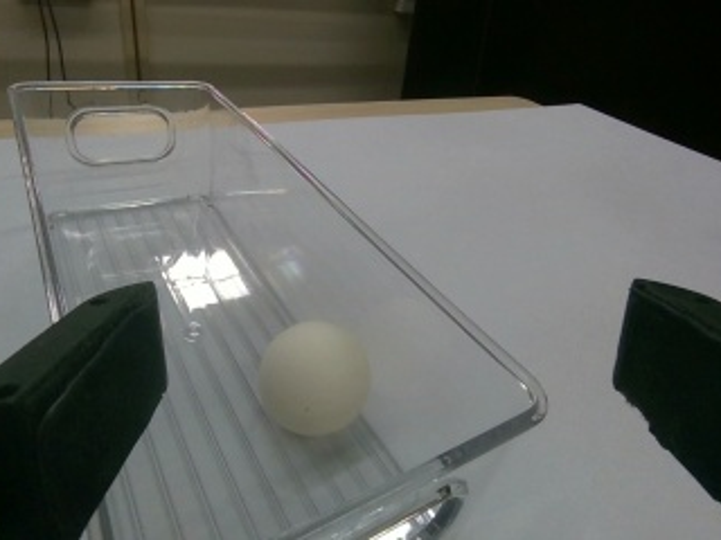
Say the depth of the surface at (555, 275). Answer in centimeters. 31.4
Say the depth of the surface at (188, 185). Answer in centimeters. 31.2
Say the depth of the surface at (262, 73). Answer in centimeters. 162.5
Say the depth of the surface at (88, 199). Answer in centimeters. 28.4
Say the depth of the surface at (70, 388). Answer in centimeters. 6.1
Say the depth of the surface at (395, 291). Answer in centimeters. 16.5
